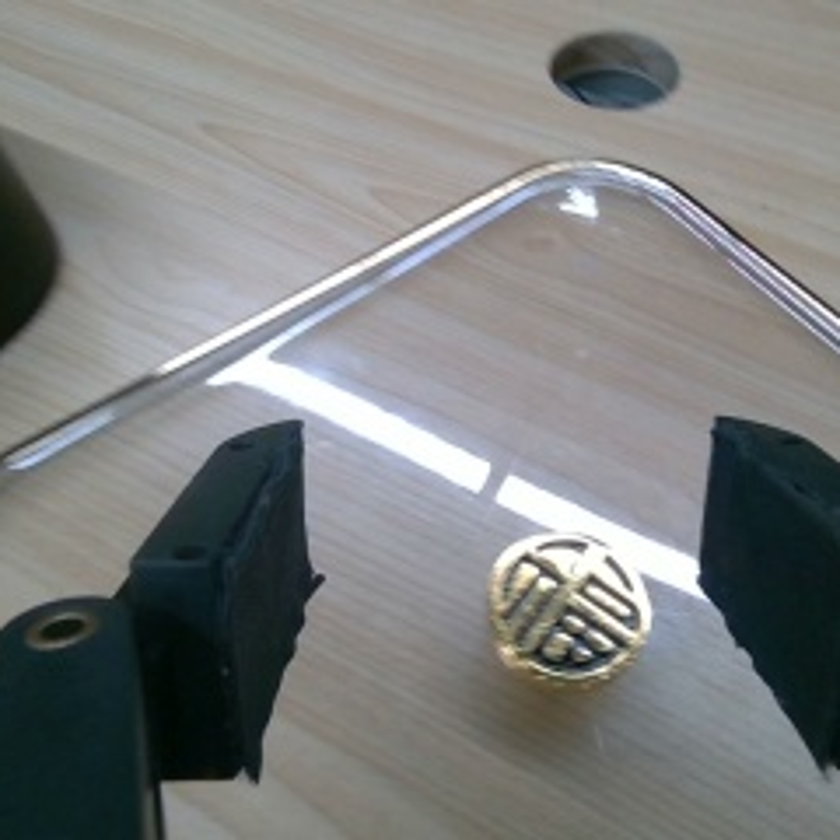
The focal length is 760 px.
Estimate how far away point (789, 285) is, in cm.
23.4
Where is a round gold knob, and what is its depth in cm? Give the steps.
Position in the image: (572, 603)
Opposite edges: (491, 610), (649, 610)
Size in the image = 649 - 491 = 158 px
Physical size ≈ 3.3 cm
Distance from the camera = focal length * physical size / size in the image = 760 * 3.3 / 158 = 15.9 cm
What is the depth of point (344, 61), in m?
0.301
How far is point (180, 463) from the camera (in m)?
0.209
